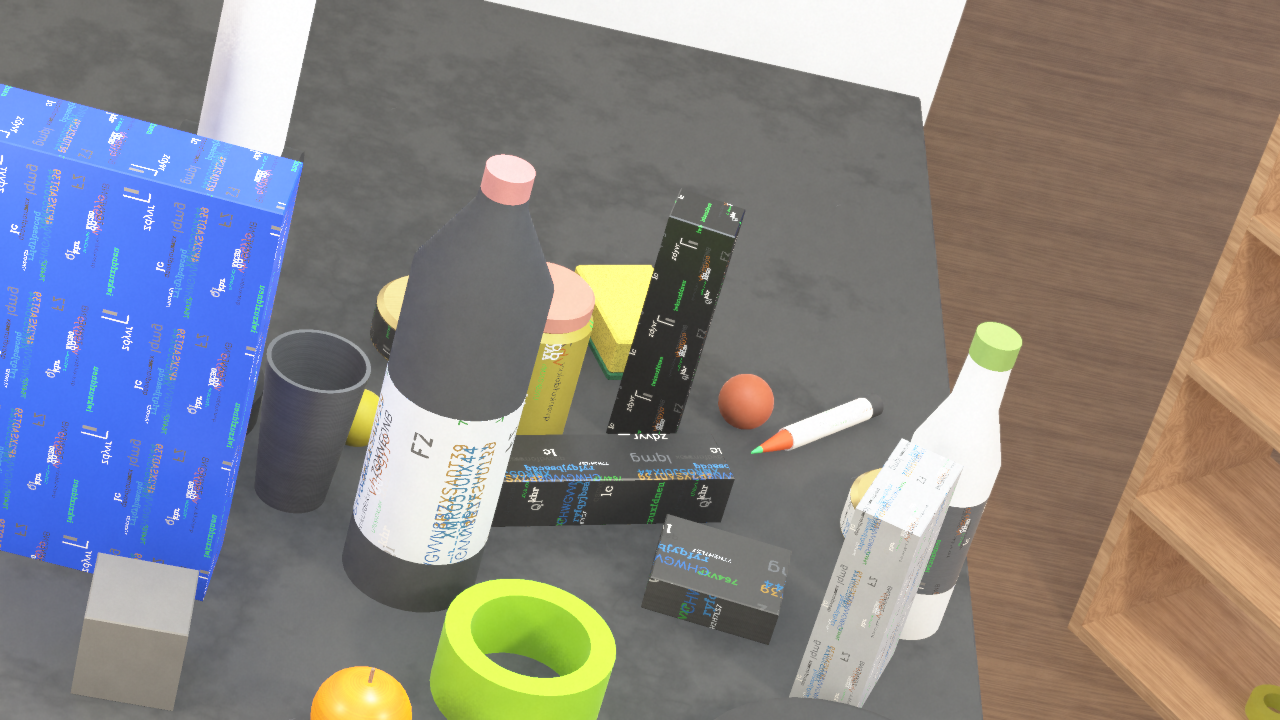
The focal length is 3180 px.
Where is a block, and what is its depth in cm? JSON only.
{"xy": [135, 631], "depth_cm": 186.0}
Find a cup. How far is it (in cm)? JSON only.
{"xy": [306, 416], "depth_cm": 201.9}
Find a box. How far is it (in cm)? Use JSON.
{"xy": [676, 315], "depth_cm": 216.4}
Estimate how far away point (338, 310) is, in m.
2.272
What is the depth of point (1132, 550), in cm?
332.4
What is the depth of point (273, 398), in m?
2.025
